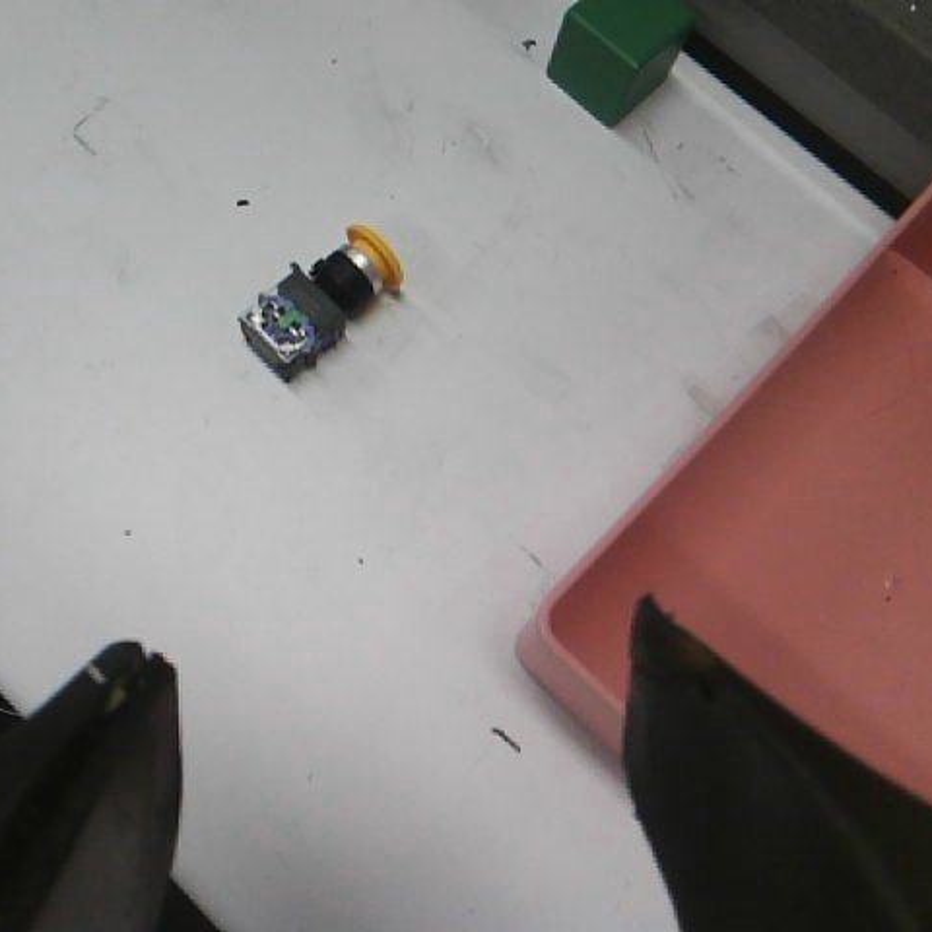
what in-plane offset gets the end effector aligned with the green cube seen at <614, 49> in the wrist cam view
Round it. Answer: right by 11 cm; up by 9 cm
If I wanted my jaws lined up with the pink bin seen at <822, 538>, how far would I slide sideways? Round it. Answer: right by 20 cm
If the hand keeps moving straight where it points, how far until the fingertips are level with the pink bin seen at <822, 538>? Round it. Answer: 31 cm
The green cube seen at <614, 49>: still ahead of the fingertips after they advance 60 cm in the direction they face? Return a boolean. Answer: false
